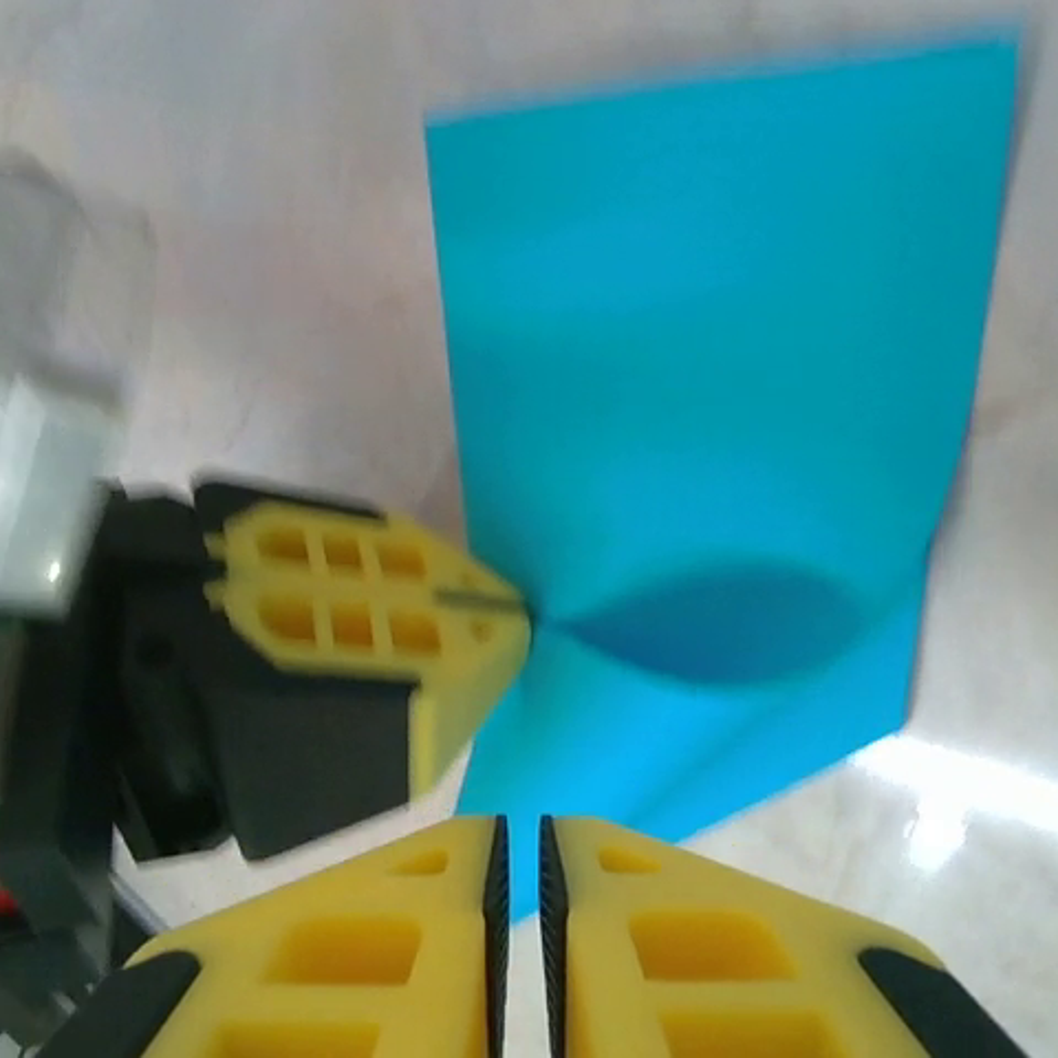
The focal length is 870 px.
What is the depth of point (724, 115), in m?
0.132
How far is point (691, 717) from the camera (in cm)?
15.1
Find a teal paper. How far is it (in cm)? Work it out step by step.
Location: (719, 281)
Endpoints: (720, 76), (757, 798)
Span in the image = √((757 − 720)² + (798 − 76)²) = 723 px
Physical span ≈ 11.8 cm
Distance = focal length × physical span ÷ span in the image = 870 × 11.8 ÷ 723 = 14.2 cm
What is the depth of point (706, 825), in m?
0.159
